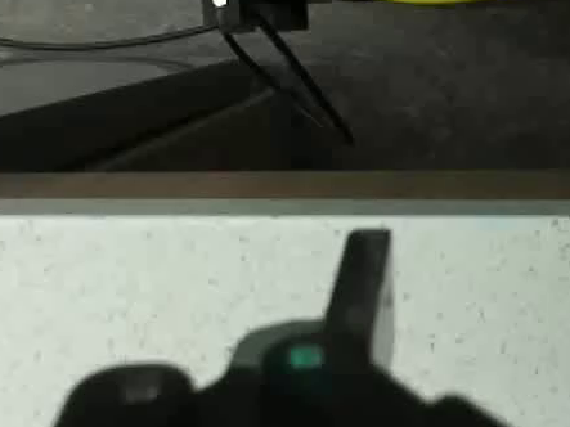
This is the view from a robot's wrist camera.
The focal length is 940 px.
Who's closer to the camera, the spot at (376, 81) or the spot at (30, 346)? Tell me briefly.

Should be the spot at (30, 346).

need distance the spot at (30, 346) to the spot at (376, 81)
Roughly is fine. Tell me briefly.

Just about 81 cm.

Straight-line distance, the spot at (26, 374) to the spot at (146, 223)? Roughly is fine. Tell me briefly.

roughly 8 cm

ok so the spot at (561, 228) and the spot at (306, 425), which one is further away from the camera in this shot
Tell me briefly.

The spot at (561, 228) is the farther one.

